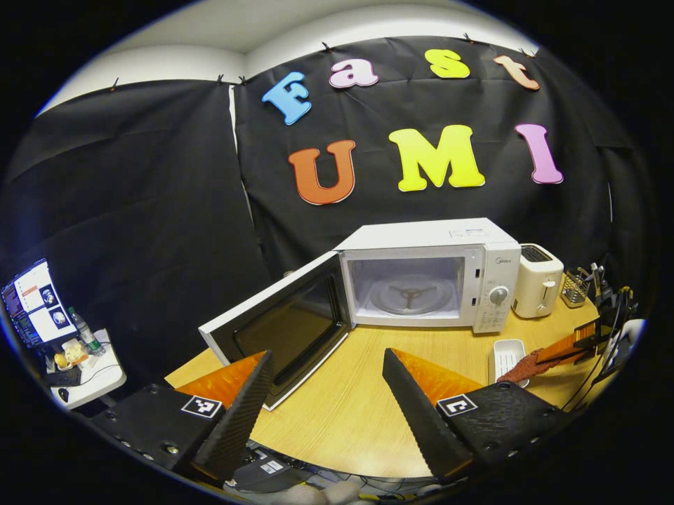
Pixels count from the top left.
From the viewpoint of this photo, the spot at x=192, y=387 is 7.5 cm away.
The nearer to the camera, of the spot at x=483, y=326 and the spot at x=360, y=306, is the spot at x=483, y=326.
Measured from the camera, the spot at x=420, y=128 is 68.6 cm away.
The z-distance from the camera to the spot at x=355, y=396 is 32.9 cm.
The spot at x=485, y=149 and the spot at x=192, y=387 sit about 97.0 cm from each other.
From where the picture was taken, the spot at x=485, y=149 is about 61.3 cm away.
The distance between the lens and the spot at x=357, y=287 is 55.1 cm.
